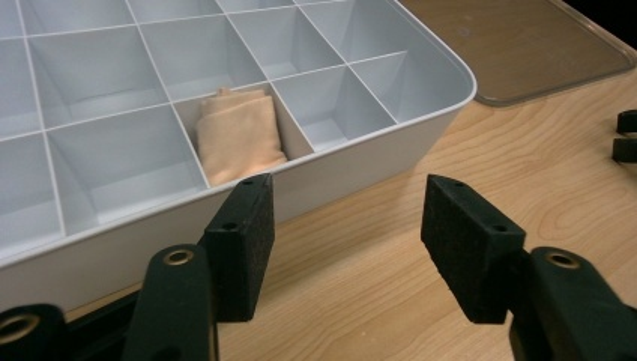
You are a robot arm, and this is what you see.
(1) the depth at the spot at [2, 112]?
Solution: Measured from the camera, the spot at [2, 112] is 0.219 m away.
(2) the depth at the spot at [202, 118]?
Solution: Measured from the camera, the spot at [202, 118] is 0.202 m away.
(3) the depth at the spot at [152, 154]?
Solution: Measured from the camera, the spot at [152, 154] is 0.207 m away.
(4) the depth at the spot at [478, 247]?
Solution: Measured from the camera, the spot at [478, 247] is 0.073 m away.
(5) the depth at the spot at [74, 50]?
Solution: Measured from the camera, the spot at [74, 50] is 0.211 m away.
